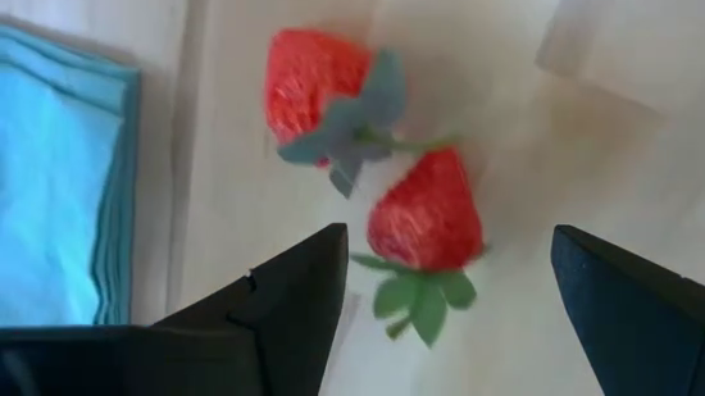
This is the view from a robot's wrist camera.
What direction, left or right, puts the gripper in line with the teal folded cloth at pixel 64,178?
Left.

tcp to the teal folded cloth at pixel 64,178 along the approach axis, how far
2.5cm.

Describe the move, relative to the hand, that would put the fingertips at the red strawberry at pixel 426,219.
Left by 0.7cm, up by 0.5cm, forward by 0.3cm.

